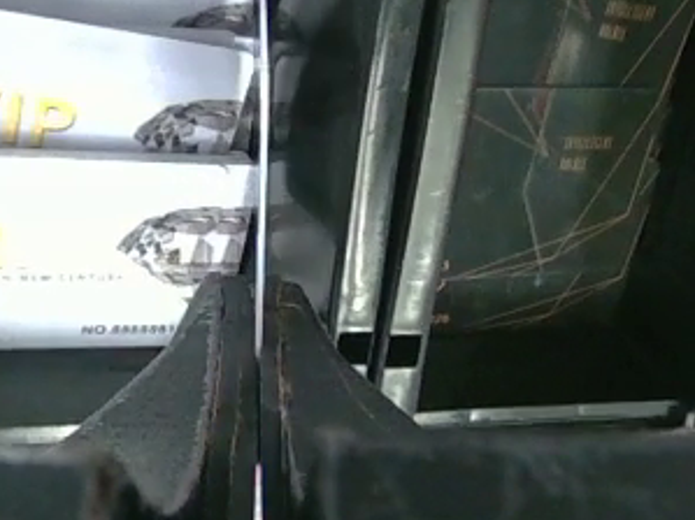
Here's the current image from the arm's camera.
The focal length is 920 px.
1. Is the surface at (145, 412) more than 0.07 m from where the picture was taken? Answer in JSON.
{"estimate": true}
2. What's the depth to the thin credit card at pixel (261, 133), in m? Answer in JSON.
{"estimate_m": 0.194}
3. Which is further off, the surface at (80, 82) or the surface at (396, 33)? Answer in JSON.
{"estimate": "surface at (80, 82)"}
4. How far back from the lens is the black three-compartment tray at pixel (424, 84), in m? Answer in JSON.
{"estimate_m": 0.156}
